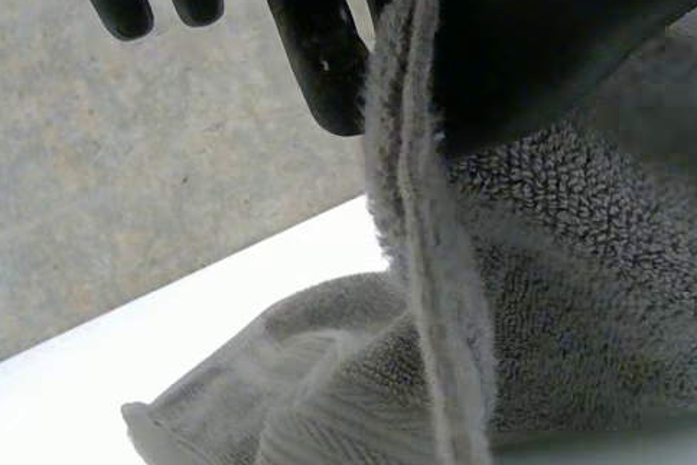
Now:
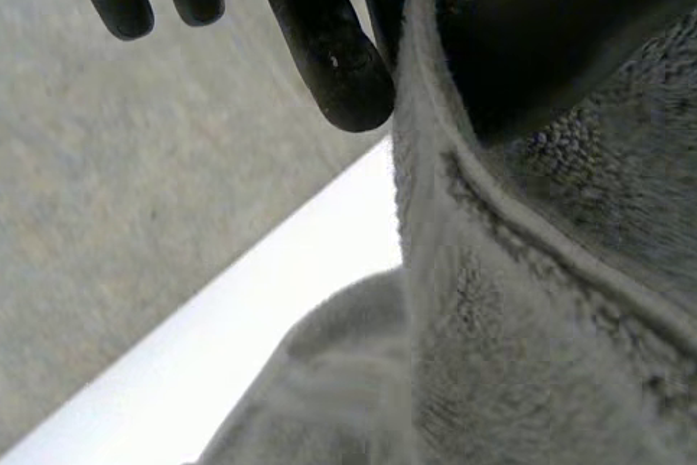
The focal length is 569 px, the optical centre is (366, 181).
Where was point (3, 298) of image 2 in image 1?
[27, 219]
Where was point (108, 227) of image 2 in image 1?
[140, 180]
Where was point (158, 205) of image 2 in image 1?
[191, 172]
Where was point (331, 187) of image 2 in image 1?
[360, 198]
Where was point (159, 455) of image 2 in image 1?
[121, 402]
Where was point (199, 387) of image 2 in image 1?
[179, 350]
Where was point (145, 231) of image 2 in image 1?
[172, 193]
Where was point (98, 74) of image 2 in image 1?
[170, 36]
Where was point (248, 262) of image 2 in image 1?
[262, 249]
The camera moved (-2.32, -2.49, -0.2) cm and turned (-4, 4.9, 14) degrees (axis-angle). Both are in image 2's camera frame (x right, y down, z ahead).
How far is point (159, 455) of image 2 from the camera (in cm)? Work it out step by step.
Same point in image 1: (121, 402)
Lens distortion: small
Corrected for the turn = (121, 402) rotated by (4, -4.9, -14) degrees = (127, 423)
Parallax in x = 127 - 159 = -32 px
Pixels from centre = 127 - 366 = -239 px
Depth = (focal length * move right - pixels from centre * move ahead) / parallax = (569 * (-2.32) - (-239) * (-0.2)) / (-32) = (-1320.08 - 47.8) / (-32) = -1367.88 / (-32) = 42.7 cm
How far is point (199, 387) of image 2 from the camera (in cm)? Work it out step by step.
Same point in image 1: (179, 350)
Lens distortion: small
Corrected for the turn = (179, 350) rotated by (4, -4.9, -14) degrees = (171, 358)
Parallax in y = 358 - 387 = -29 px
Pixels from centre = 358 - 181 = 177 px
Depth = (focal length * move down - pixels from centre * move ahead) / parallax = (569 * (-2.49) - 177 * (-0.2)) / (-29) = (-1416.81 - (-35.4)) / (-29) = -1381.41 / (-29) = 47.6 cm
